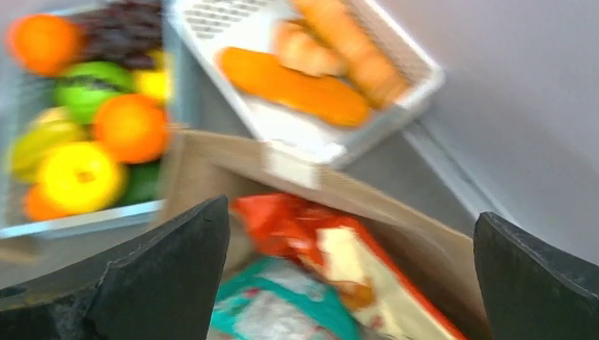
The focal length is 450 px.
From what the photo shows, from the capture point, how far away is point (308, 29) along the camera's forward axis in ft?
1.927

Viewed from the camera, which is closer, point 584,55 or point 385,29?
point 584,55

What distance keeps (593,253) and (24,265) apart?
66.6 centimetres

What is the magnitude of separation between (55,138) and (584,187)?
1.814ft

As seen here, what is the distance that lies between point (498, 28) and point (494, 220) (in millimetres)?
285

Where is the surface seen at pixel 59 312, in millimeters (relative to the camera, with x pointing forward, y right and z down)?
(72, -35, 21)

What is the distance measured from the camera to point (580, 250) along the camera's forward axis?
44.4cm

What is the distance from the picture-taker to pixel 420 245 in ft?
1.063

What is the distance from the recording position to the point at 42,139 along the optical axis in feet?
1.765

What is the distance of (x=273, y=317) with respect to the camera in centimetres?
42.1

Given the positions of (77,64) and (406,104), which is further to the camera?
(77,64)

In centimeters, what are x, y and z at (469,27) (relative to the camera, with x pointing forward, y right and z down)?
(38.9, 15.4, -12.9)

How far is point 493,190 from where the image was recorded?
0.525 m

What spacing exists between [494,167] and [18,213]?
0.558 meters

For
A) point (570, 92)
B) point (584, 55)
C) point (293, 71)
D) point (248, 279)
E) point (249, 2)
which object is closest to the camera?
point (584, 55)

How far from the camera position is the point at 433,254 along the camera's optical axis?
1.050 ft

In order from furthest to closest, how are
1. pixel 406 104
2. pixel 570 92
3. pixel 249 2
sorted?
pixel 249 2, pixel 406 104, pixel 570 92

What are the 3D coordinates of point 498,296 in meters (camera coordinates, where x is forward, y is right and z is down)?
(0.116, 0.054, 0.034)

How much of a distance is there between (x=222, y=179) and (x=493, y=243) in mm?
279

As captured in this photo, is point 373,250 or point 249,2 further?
point 249,2

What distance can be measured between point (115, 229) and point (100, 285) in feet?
1.794

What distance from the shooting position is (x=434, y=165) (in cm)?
54.6

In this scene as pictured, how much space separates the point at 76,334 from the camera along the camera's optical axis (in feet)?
0.247
